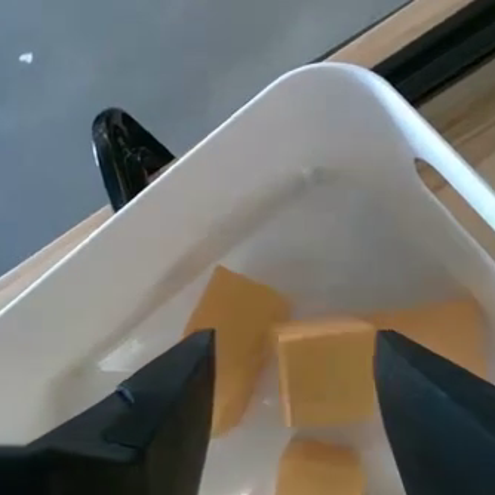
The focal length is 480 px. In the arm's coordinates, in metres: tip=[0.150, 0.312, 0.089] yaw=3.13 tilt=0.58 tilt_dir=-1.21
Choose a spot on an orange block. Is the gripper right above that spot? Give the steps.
Orange block: pixel (328, 369)
Where the gripper would land: (329, 357)
Offset right in the picture ≈ -0.001 m
Offset up in the picture ≈ -0.004 m
Picture right, in the arm's axes = (cos(yaw), sin(yaw)) = (cos(3.13), sin(3.13)) = (-1.000, 0.012)
Picture up, in the arm's axes = (-sin(yaw), cos(yaw)) = (-0.012, -1.000)
Move = offset right × picture right + offset up × picture up = -0.001 × (-1.000, 0.012) + (-0.004) × (-0.012, -1.000) = (0.001, 0.004) m
New position = tip + move = (0.150, 0.312) + (0.001, 0.004) = (0.151, 0.316) m
Length of the move = √(0.001² + 0.004²) = 0.004 m
Lined up (within 0.02 m)? 0.004 < 0.02, so yes
